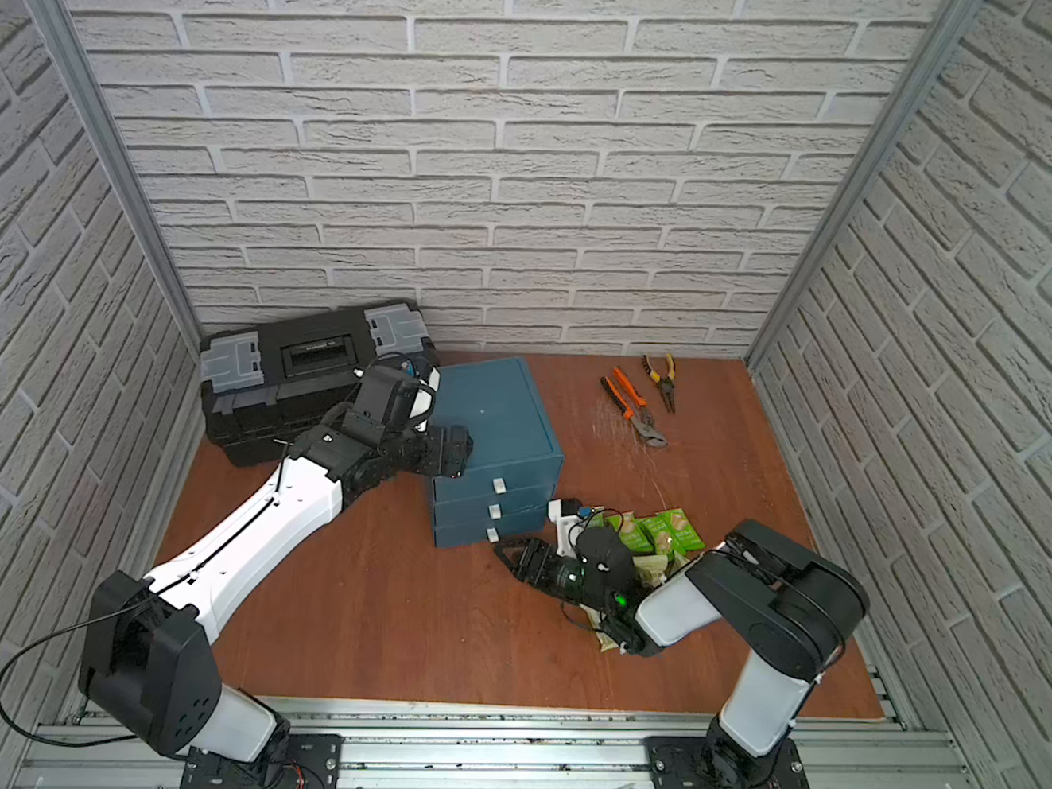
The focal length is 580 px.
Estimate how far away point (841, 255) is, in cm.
100.6
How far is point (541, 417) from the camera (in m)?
0.848
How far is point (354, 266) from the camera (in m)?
1.101
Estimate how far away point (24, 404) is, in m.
0.741
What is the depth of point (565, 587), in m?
0.815
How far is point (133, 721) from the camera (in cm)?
43.3
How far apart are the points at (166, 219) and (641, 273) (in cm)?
88.1
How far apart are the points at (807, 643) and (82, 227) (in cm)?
104.1
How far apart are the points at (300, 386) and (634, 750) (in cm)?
73.2
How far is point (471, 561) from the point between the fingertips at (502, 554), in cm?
5.6
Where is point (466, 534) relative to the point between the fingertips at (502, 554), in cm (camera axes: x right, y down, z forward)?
-5.8, -3.3, 0.1
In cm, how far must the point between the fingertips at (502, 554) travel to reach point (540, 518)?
8.7
